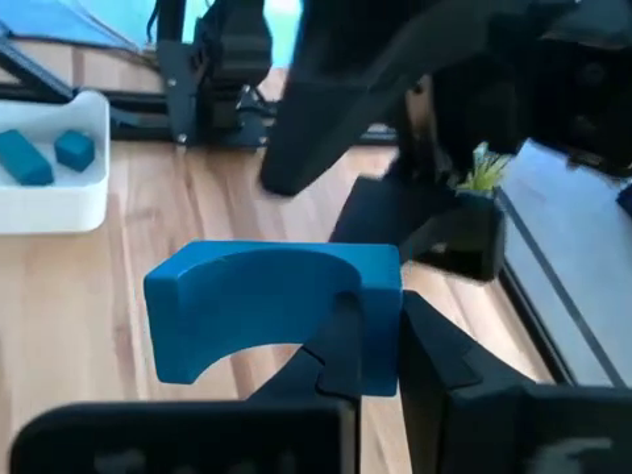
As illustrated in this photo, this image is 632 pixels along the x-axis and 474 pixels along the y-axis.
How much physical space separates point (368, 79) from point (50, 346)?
0.40 meters

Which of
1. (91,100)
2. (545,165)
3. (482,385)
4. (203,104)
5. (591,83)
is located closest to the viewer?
(482,385)

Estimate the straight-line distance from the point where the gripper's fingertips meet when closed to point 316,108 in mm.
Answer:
61

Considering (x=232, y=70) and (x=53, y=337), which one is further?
(x=232, y=70)

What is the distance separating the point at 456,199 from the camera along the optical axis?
0.19 m

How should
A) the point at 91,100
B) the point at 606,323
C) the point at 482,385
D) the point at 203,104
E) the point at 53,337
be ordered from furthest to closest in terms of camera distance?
1. the point at 606,323
2. the point at 203,104
3. the point at 91,100
4. the point at 53,337
5. the point at 482,385

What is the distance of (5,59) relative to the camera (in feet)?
1.38

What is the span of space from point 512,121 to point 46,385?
41.0 centimetres

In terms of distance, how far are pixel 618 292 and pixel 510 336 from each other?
2064mm

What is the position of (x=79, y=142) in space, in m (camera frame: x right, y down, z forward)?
(-0.261, -0.104, 0.480)

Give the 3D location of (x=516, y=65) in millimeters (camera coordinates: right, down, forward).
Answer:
(83, -71, 173)

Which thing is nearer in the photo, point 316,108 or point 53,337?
point 316,108

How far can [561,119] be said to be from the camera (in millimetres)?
184

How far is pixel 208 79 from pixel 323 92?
17.25 inches

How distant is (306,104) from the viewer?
4.98 inches

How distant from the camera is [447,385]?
6.1 cm

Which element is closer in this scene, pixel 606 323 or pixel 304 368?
pixel 304 368

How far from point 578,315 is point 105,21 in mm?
2164

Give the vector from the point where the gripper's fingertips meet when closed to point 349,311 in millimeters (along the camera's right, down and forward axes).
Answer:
(-7, -3, -16)

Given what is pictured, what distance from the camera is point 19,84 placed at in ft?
1.70

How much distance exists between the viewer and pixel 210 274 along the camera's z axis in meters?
0.12

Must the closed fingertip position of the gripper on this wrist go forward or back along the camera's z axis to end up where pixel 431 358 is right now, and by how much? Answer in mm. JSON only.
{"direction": "back", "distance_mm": 38}

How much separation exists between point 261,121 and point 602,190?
2831 mm

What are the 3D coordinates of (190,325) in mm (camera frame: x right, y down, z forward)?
(-33, 24, 115)

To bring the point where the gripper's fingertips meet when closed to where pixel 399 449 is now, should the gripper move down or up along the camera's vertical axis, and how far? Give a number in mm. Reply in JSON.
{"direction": "down", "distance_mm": 202}

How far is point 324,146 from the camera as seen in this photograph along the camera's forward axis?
0.13m

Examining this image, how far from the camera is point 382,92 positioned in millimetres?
130
